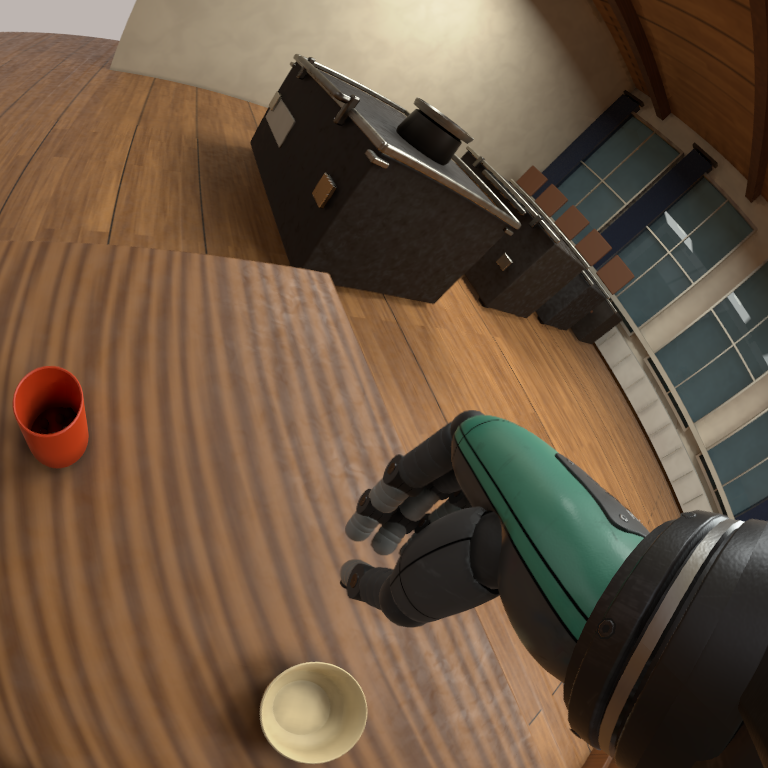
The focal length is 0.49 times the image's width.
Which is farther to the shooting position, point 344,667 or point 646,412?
point 646,412

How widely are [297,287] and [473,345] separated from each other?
7.207 ft

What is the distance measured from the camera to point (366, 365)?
79.2 cm

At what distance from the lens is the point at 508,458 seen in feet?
0.337

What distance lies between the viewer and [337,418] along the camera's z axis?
0.664m

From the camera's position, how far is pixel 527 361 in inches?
131.31

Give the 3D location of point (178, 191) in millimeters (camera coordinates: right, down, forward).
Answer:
(-1232, -1154, 1802)

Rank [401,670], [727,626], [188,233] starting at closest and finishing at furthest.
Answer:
1. [727,626]
2. [401,670]
3. [188,233]

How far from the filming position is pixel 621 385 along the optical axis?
17.150 feet

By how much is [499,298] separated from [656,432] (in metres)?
3.870

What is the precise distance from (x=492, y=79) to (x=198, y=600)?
616.4 cm

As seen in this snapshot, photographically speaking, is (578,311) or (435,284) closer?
(435,284)

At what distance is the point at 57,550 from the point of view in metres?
0.286

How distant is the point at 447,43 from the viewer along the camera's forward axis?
3.330 m

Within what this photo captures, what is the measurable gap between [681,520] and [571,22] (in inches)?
264.25

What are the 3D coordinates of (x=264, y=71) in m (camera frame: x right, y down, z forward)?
(-1.348, -3.525, 3.031)

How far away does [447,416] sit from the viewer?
210.9cm

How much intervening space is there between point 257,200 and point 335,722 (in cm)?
263.4

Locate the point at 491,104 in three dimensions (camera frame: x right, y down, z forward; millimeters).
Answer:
(1628, -4234, 4403)

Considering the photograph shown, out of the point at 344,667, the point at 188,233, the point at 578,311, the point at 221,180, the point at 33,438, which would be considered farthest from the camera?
the point at 578,311

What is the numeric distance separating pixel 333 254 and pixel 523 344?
2.363m

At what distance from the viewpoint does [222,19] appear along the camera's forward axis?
7.411 ft

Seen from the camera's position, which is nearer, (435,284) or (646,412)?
(435,284)
